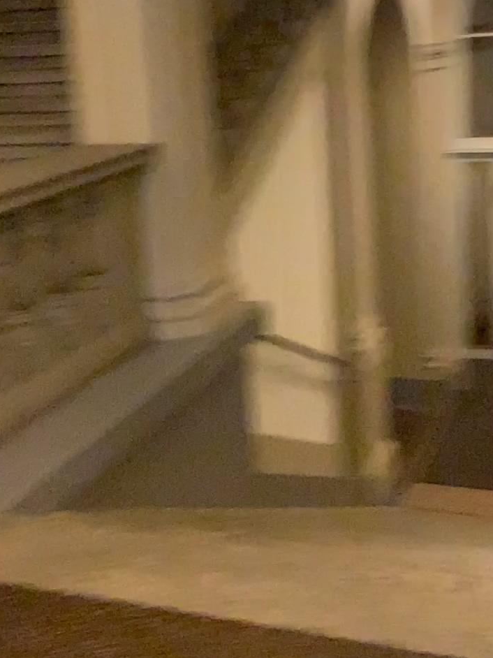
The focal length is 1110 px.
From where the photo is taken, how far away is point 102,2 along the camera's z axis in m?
4.64

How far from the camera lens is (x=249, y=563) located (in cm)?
299

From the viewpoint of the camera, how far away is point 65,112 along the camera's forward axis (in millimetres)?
4805

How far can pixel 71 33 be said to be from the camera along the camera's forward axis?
4.70 meters

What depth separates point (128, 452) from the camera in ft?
15.1

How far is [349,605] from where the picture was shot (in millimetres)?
2758

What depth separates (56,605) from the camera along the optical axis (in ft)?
9.34

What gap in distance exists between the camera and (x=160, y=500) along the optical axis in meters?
4.25
